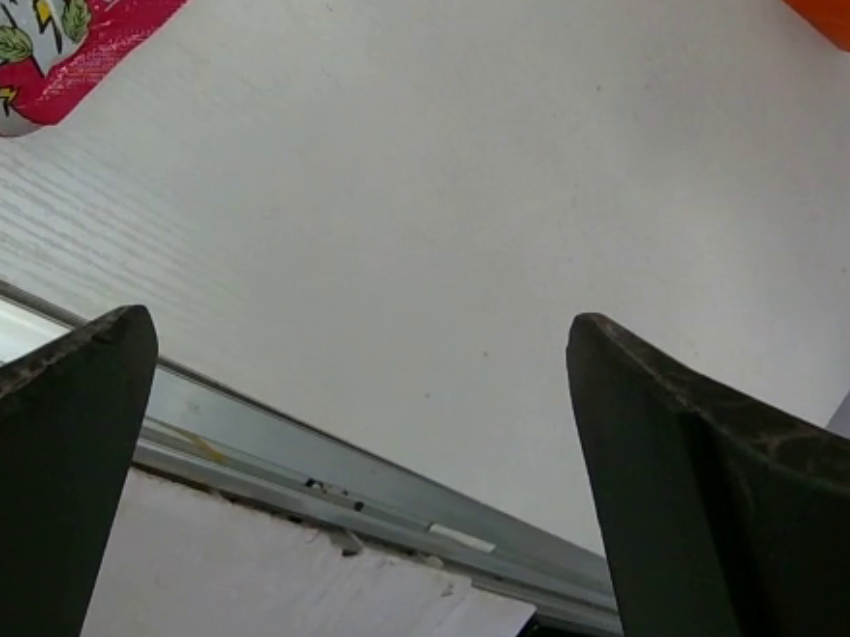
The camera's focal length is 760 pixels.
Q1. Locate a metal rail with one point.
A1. 261,443

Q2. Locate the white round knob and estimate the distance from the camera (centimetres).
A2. I can't tell, because I don't see any white round knob.

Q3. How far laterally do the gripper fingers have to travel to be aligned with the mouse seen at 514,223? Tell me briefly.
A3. There isn't a mouse in this view.

